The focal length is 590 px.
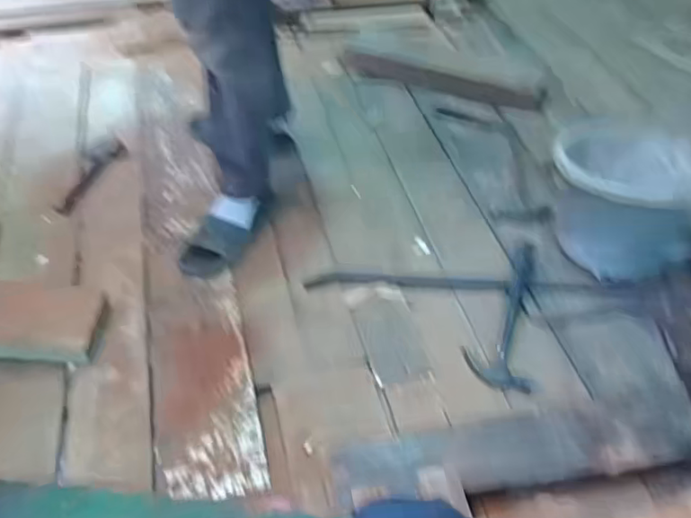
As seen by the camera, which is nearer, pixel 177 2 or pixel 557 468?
pixel 557 468

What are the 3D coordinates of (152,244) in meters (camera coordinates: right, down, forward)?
(-0.421, -0.031, 1.268)

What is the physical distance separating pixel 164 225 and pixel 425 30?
988mm

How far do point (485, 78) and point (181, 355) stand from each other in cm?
109.9

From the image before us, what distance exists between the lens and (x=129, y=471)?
939 millimetres

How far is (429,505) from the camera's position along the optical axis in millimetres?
559

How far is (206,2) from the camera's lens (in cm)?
100.0

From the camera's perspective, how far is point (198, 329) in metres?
1.121

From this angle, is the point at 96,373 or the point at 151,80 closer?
the point at 96,373

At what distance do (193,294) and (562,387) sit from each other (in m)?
0.712

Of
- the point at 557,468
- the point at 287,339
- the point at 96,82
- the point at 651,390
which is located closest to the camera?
the point at 557,468

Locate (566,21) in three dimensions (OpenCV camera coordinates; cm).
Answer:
(68.3, -73.7, 185.7)

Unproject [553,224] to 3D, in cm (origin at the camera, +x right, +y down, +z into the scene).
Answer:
(43.2, -7.1, 124.4)

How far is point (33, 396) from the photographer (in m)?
1.030

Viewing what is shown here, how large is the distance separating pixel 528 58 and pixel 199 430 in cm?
128.2

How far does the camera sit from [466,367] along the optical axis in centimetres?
103.0

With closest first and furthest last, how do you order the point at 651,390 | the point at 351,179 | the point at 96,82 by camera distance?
1. the point at 651,390
2. the point at 351,179
3. the point at 96,82

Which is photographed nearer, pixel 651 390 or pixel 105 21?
pixel 651 390

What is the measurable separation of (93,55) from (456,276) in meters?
1.282

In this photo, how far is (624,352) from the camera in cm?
104.4

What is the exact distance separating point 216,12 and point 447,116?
74.5 cm

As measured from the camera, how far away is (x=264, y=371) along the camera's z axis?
1.050 metres

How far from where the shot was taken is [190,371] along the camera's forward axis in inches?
41.37
